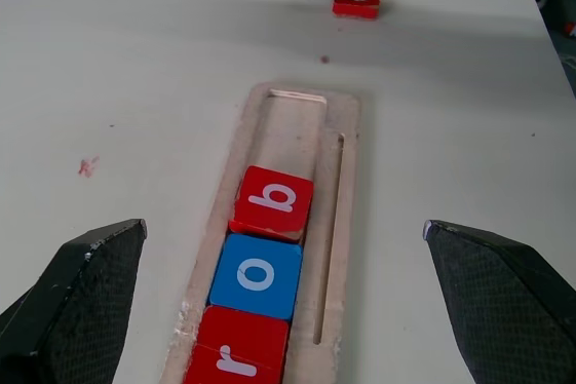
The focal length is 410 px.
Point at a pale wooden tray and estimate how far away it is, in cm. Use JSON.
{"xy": [301, 132], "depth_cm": 20.6}
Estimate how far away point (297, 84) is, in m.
0.227
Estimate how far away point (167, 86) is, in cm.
22.6
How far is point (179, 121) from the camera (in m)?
0.211
